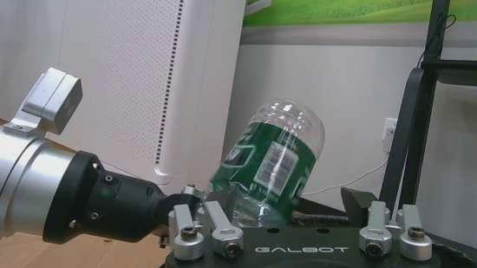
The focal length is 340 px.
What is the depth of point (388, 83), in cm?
122.3
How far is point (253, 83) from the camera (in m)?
1.598
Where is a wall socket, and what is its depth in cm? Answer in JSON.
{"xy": [386, 134], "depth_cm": 120.0}
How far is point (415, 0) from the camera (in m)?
1.185
